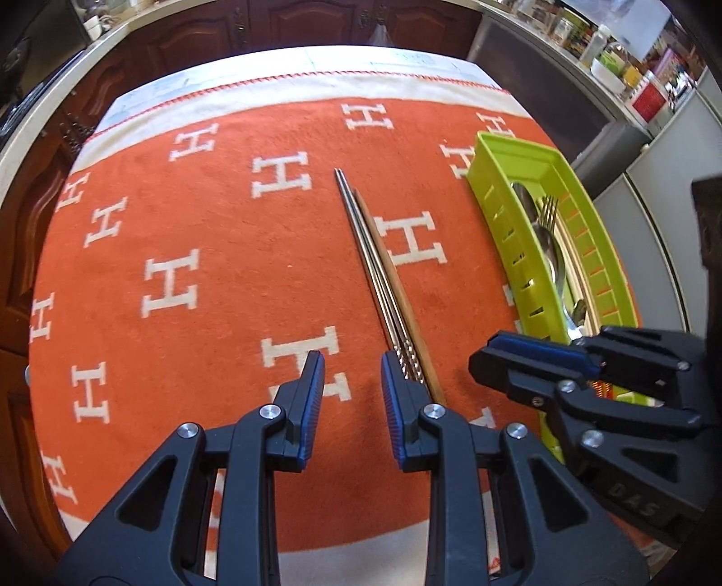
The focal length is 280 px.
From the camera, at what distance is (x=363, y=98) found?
259 millimetres

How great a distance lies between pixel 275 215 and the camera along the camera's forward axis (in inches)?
7.52

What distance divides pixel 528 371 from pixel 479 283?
4.13 inches

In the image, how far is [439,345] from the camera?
0.17 meters

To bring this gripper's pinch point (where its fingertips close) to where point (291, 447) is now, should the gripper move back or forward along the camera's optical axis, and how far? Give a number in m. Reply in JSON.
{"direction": "back", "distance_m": 0.063}

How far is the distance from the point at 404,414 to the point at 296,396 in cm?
3.7

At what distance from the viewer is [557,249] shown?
6.67 inches

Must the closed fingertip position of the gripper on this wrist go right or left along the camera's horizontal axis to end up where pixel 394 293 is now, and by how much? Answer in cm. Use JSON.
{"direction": "right", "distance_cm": 2.7}

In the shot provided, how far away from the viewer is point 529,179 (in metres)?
0.24

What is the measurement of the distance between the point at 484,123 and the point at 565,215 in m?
0.15

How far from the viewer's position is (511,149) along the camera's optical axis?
0.21 meters

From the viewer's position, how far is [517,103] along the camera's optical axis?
0.33 m

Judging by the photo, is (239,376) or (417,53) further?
(417,53)

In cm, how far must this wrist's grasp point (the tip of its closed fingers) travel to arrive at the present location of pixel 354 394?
3.8

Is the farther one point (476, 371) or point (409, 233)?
point (409, 233)

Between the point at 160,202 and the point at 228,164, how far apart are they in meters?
0.07

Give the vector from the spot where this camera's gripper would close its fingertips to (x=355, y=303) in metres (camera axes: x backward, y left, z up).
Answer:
(-0.044, -0.002, 0.022)

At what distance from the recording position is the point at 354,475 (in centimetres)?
13.5

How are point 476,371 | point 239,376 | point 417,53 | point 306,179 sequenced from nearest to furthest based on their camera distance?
1. point 476,371
2. point 239,376
3. point 306,179
4. point 417,53

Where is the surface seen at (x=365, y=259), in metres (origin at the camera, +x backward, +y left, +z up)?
(-0.184, -0.008, 0.016)

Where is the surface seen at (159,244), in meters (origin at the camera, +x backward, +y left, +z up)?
(-0.173, 0.148, 0.030)

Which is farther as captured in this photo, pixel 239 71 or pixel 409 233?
pixel 239 71

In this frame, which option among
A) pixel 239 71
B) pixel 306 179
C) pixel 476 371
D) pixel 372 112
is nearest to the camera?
pixel 476 371

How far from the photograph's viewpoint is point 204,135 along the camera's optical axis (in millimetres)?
218

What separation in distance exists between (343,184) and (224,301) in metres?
0.12

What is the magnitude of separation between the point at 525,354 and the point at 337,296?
11.5 centimetres

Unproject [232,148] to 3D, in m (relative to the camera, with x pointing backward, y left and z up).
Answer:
(-0.213, 0.110, 0.123)
